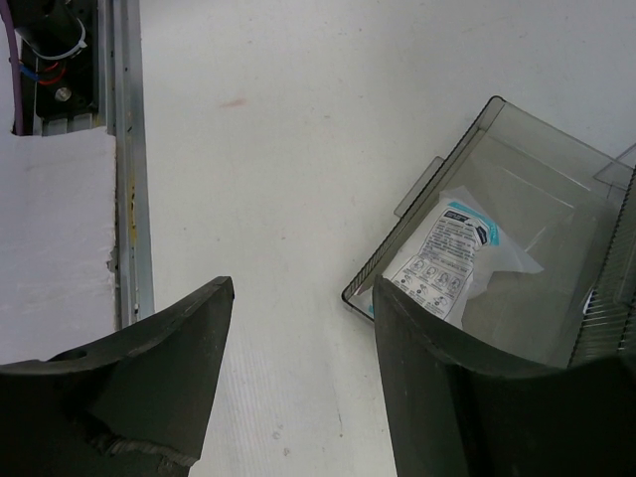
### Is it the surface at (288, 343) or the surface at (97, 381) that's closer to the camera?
the surface at (97, 381)

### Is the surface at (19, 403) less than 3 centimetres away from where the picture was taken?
no

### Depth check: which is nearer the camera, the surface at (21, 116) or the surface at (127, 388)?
the surface at (127, 388)

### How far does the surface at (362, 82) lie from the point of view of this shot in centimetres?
43.6 centimetres

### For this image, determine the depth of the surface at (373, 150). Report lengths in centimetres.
40.9 centimetres

